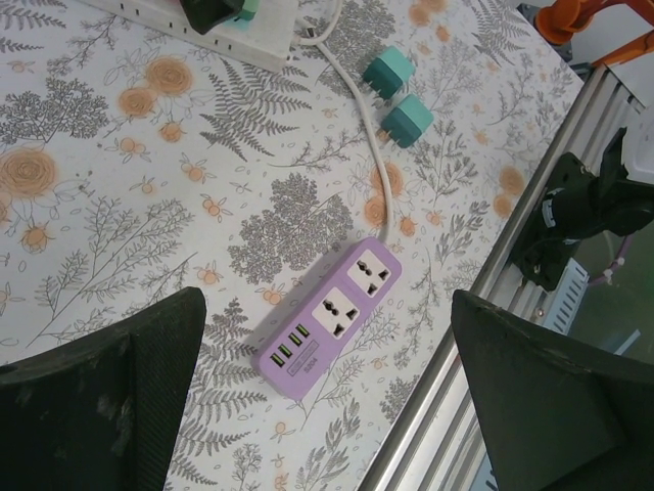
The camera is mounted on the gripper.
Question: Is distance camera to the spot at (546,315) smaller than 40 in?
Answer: yep

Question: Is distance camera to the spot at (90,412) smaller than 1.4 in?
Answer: nope

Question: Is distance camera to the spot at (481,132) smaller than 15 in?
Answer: nope

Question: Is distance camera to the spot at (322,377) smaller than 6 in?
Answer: nope

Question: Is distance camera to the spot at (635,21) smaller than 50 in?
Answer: yep

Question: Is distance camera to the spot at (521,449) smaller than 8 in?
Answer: yep

